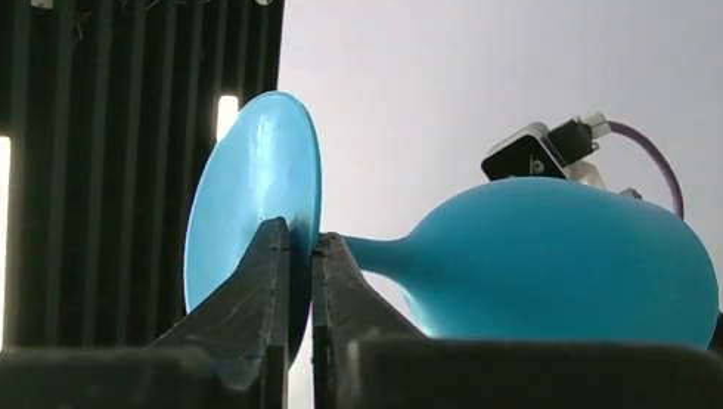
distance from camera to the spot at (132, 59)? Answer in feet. 6.9
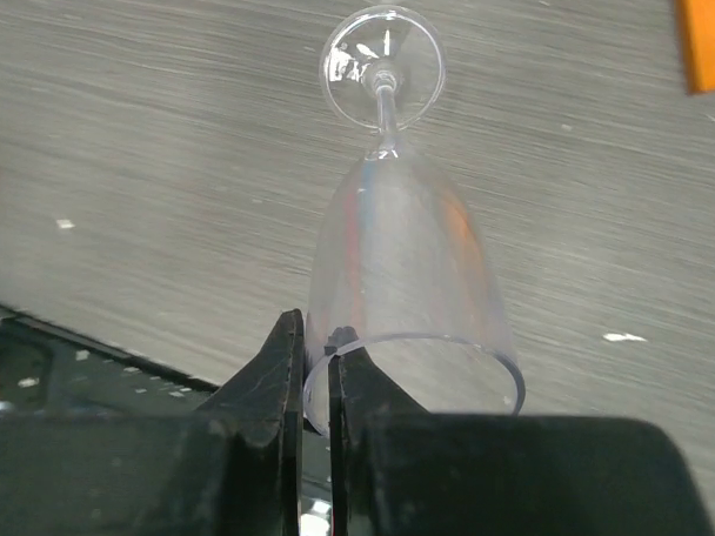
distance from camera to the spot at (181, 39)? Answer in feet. 1.4
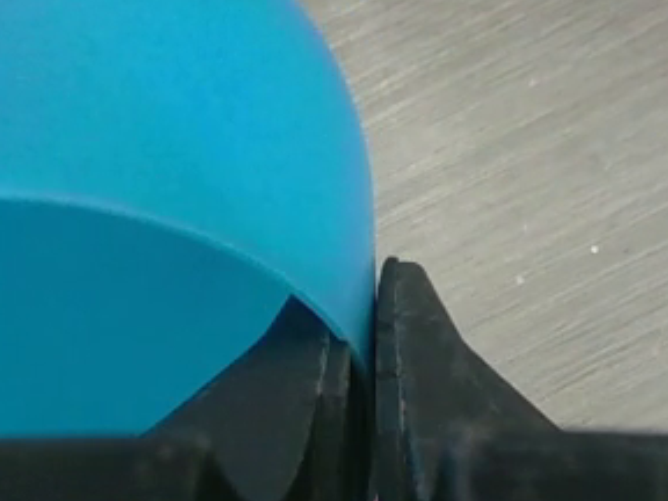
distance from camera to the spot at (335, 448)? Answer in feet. 0.3
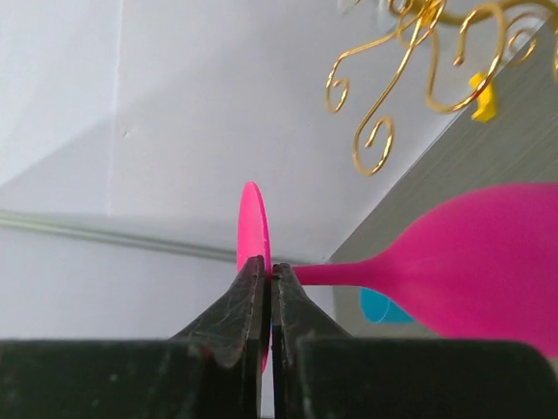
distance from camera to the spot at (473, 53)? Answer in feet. 2.2
